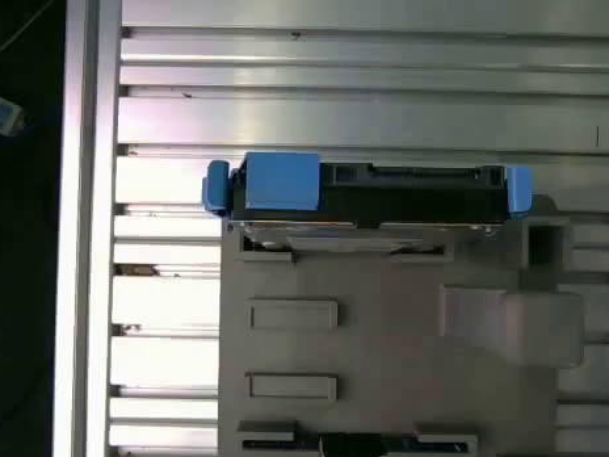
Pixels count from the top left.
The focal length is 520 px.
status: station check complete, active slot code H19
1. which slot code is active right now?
H19
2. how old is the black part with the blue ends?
i can't tell its age from a photo.
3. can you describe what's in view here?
a ribbed silver metal surface fills most of the view, with a grey plastic fixture sitting on it. a long black part with blue pieces at its ends stands along the top edge of the fixture. the far left side is dark, and bright light reflects off the metal on the left.
4. How far from the camera would you say the tray at (397, 357) is?
approx. 0.327 m
5. How far do you reckon the spot at (133, 181) is from the tray at (397, 357)?
approx. 0.207 m
6. distance the spot at (180, 128) and the point at (370, 196)
approx. 0.202 m
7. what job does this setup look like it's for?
probably handling or assembling parts in a fixture
